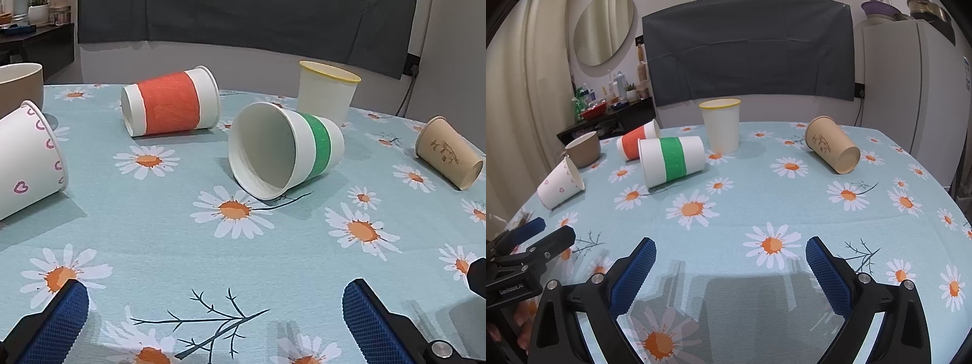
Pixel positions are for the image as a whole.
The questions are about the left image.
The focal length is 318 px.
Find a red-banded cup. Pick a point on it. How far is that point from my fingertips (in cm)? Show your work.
Where the fingertips would meet: at (213, 276), depth ~ 13.1 cm
Red-banded cup: at (171, 108), depth ~ 30.2 cm
Forward = object depth - fingertip depth = 30.2 - 13.1 = 17.1 cm
Right of the fingertips ~ -4.1 cm
Down from the fingertips ~ -11.9 cm
Total distance = sqrt(forward**2 + right**2 + down**2) = sqrt(17.1**2 + (-4.1)**2 + (-11.9)**2) = 21.2 cm
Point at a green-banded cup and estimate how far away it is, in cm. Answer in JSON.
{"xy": [284, 152], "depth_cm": 25.7}
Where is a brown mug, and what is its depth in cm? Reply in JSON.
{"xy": [4, 98], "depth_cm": 26.5}
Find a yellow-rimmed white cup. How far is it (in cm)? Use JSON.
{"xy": [325, 91], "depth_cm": 30.8}
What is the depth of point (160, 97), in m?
0.296
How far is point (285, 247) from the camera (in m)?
0.209
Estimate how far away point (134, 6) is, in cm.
83.6
